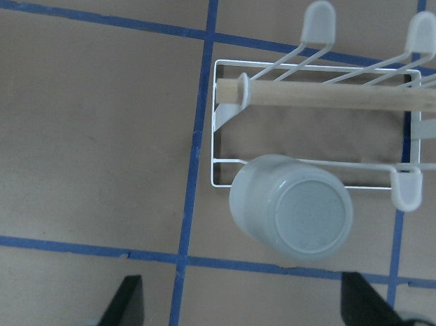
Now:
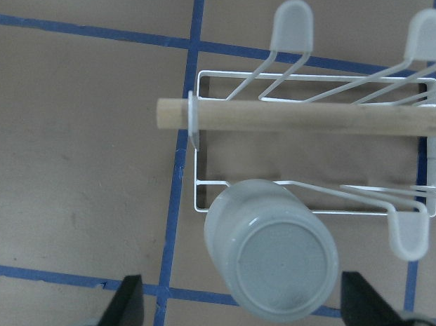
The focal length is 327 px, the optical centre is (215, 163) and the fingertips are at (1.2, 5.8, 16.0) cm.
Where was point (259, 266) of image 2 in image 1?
[292, 216]
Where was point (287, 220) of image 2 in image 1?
[315, 179]
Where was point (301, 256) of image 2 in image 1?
[325, 208]
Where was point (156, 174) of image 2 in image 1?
[176, 153]
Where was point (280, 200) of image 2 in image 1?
[305, 165]
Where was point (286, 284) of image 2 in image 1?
[313, 231]
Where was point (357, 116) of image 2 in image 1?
[373, 94]
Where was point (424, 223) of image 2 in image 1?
[418, 181]
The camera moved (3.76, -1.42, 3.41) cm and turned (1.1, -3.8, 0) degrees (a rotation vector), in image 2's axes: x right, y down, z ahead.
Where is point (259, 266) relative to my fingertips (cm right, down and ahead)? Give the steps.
Same point in image 1: (292, 216)
Lens distortion: small
With the camera's turn undone = (292, 216) rotated by (-1.1, 3.8, 0) degrees = (316, 223)
Disparity in x = 316 - 259 = 57 px
Pixels from centre = 316 - 215 = 101 px
Depth = (focal length * move right - pixels from centre * move ahead) / disparity = (327 * 3.76 - 101 * 3.41) / 57 = (1229.52 - 344.41) / 57 = 885.11 / 57 = 15.5 cm
Right of the camera = (x - centre x) * depth / focal length = (259 - 215) * 15.5 / 327 = 2.1 cm
Down from the camera = (y - centre y) * depth / focal length = (266 - 163) * 15.5 / 327 = 4.9 cm
From the fingertips = (right, down, depth) - fingertips = (2.1, 4.9, 15.5) - (1.2, 5.8, 16.0) = (0.9, -0.9, -0.5) cm
If I closed now, would that point be between the fingertips? yes
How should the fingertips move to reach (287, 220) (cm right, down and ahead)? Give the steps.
Same point in image 1: (315, 179)
Lens distortion: small
With the camera's turn undone = (315, 179) rotated by (-1.1, 3.8, 0) degrees = (339, 186)
Disparity in x = 339 - 287 = 52 px
Pixels from centre = 339 - 215 = 124 px
Depth = (focal length * move right - pixels from centre * move ahead) / disparity = (327 * 3.76 - 124 * 3.41) / 52 = (1229.52 - 422.84) / 52 = 806.68 / 52 = 15.5 cm
Right of the camera = (x - centre x) * depth / focal length = (287 - 215) * 15.5 / 327 = 3.4 cm
Down from the camera = (y - centre y) * depth / focal length = (220 - 163) * 15.5 / 327 = 2.7 cm
From the fingertips = (right, down, depth) - fingertips = (3.4, 2.7, 15.5) - (1.2, 5.8, 16.0) = (2.2, -3.1, -0.5) cm
If I closed now, would that point be between the fingertips? no
